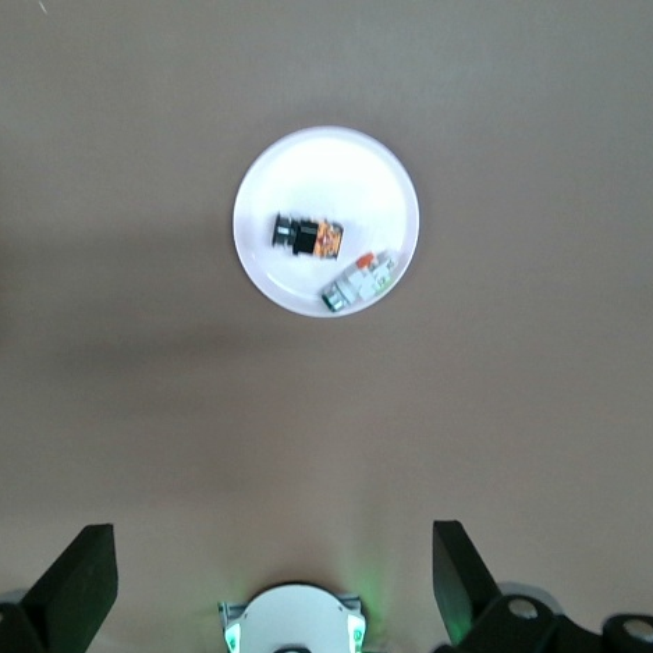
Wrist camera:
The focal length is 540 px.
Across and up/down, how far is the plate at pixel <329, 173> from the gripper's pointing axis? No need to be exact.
3 cm right; 18 cm up
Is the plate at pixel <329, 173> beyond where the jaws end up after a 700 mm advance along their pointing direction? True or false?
false
